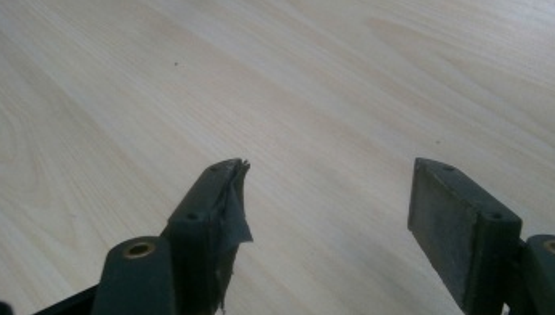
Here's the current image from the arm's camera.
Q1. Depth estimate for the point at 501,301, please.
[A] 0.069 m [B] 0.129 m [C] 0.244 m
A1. A

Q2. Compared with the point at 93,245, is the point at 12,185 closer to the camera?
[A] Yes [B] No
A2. B

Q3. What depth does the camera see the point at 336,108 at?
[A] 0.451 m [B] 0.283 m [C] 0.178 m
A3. C

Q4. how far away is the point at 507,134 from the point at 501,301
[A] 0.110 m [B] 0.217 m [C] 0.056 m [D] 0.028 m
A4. A

